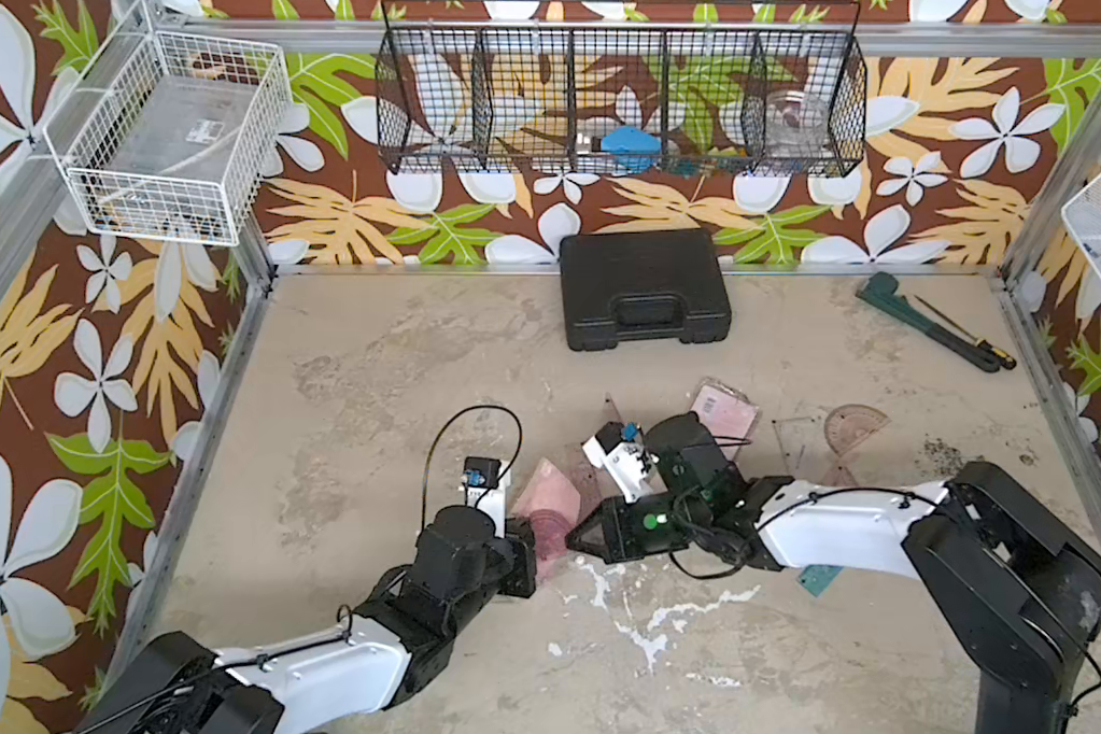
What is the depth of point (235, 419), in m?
1.063
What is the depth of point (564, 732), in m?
0.821
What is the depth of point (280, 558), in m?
0.939
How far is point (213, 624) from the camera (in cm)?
88.9
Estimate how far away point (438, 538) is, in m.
0.684
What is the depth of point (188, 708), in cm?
48.3
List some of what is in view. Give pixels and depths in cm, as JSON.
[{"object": "pink protractor", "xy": [846, 425], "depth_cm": 105.3}, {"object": "green pipe wrench", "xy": [879, 288], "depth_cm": 119.5}, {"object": "black plastic tool case", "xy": [616, 284], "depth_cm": 117.1}]
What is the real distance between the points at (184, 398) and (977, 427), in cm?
106.7
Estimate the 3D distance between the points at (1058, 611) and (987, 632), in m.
0.046
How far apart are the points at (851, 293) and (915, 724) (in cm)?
61.4
